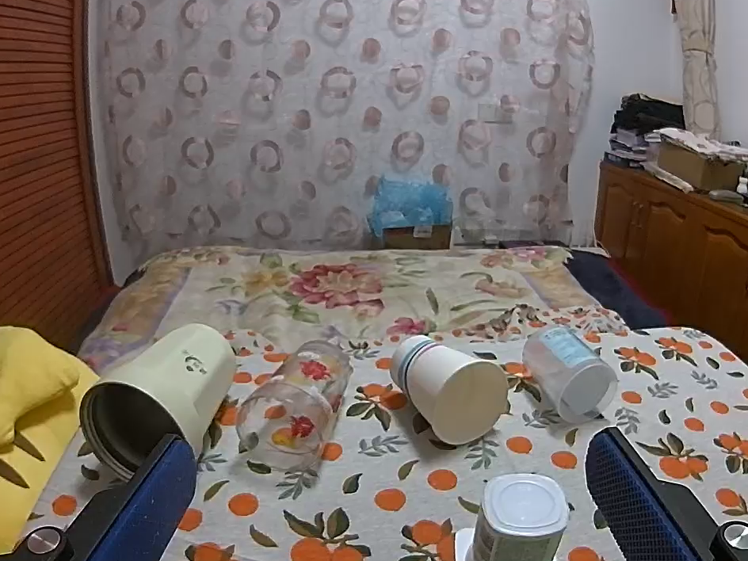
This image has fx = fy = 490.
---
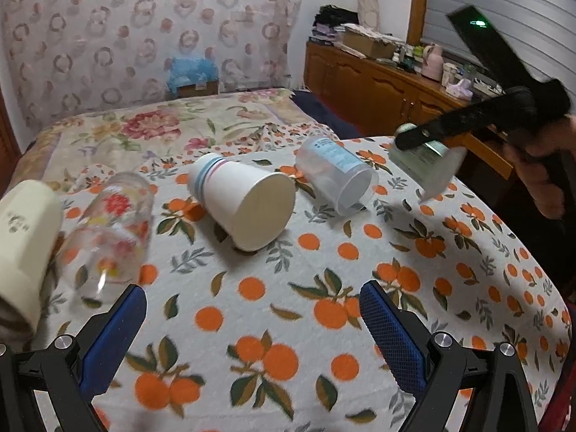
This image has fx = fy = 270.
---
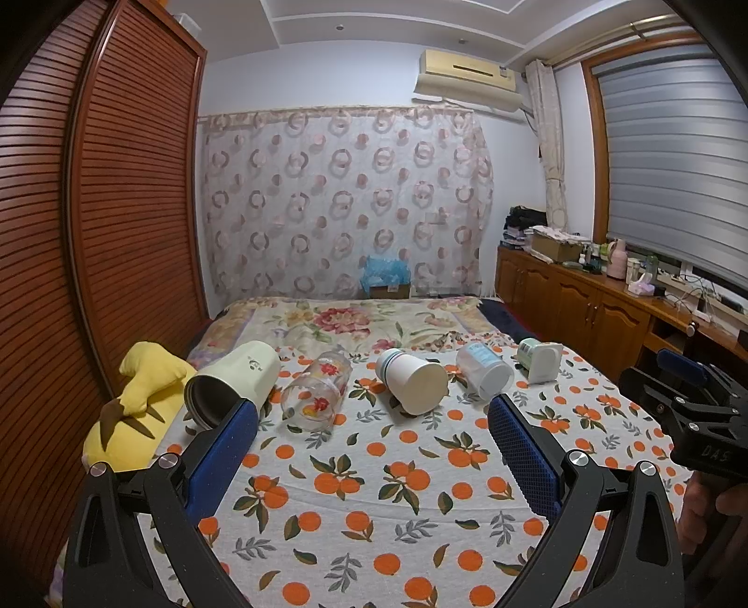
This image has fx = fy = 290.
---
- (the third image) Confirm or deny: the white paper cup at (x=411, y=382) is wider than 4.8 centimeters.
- Yes.
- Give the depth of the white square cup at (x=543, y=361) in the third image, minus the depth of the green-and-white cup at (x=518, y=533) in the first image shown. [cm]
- 17.3 centimeters.
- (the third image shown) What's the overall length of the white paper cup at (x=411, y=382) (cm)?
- About 9.8 centimeters.
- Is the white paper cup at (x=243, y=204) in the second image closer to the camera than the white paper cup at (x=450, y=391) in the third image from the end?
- Yes.
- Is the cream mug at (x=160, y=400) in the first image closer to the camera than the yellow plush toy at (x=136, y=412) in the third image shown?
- Yes.
